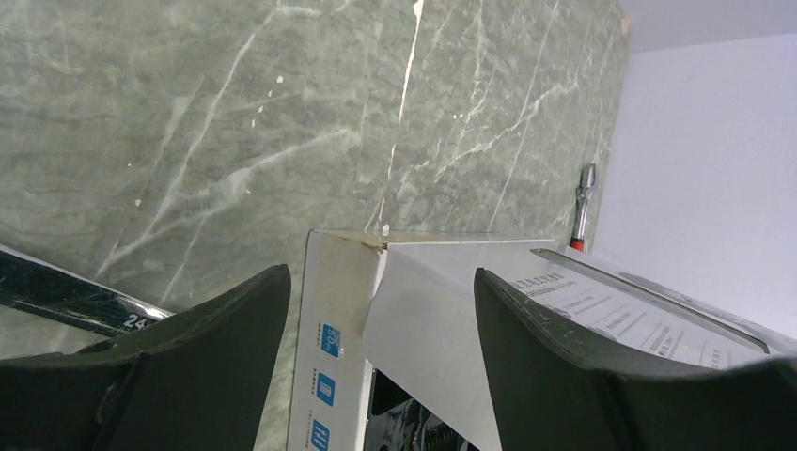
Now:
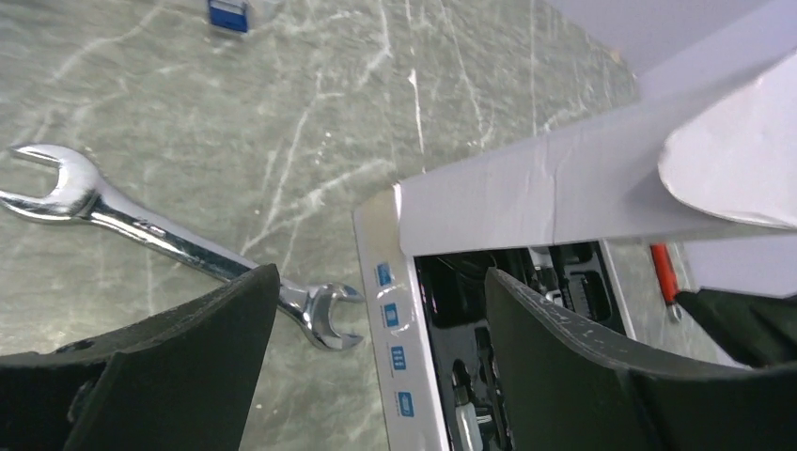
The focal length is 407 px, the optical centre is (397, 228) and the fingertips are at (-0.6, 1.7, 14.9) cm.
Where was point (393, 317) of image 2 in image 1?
[327, 393]
